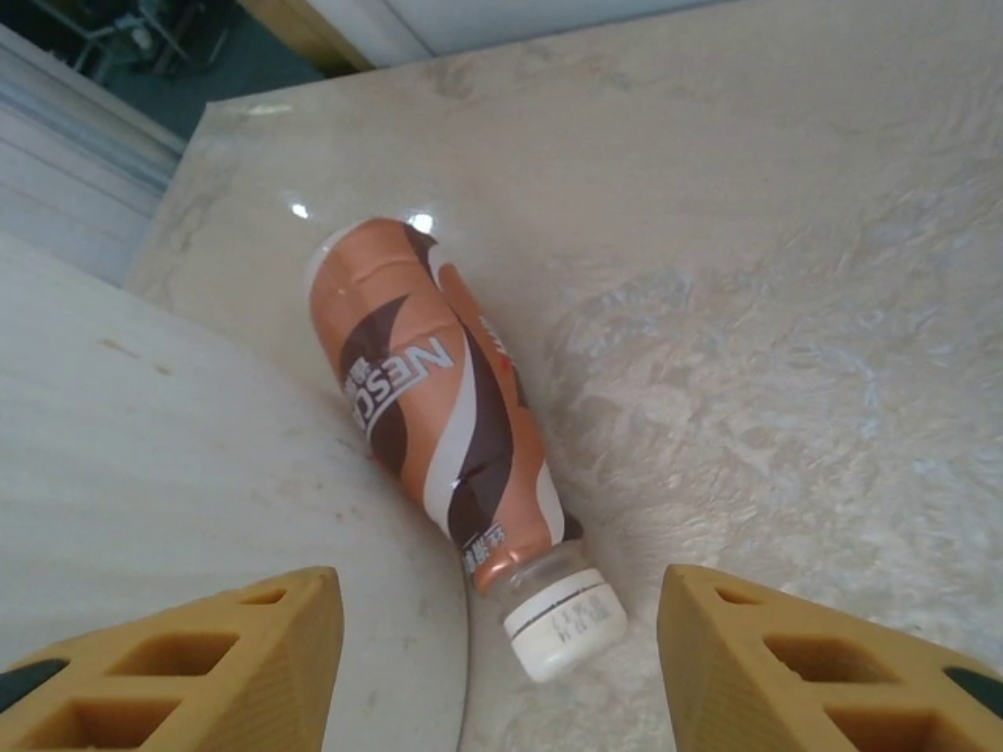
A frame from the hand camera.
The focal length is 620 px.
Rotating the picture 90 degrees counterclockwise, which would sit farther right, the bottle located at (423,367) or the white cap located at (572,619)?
The white cap.
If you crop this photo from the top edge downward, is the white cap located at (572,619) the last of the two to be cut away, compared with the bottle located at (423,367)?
Yes.
